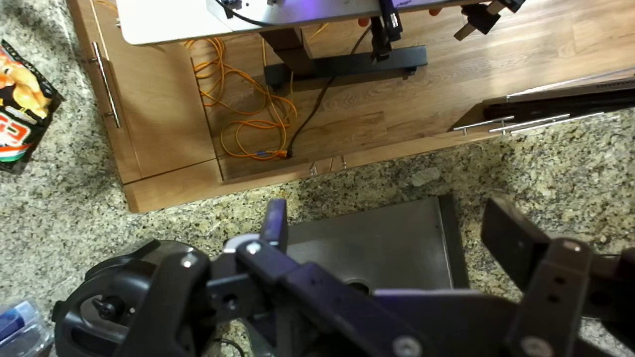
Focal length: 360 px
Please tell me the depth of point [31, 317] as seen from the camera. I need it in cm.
That's 82 centimeters.

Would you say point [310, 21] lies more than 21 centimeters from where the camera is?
yes

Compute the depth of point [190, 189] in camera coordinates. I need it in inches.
Looks like 48 inches.

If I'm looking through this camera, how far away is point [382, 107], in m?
The depth is 1.58 meters.

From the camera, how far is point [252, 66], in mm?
1573 millimeters, roughly.

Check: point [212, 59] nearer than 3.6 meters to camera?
yes

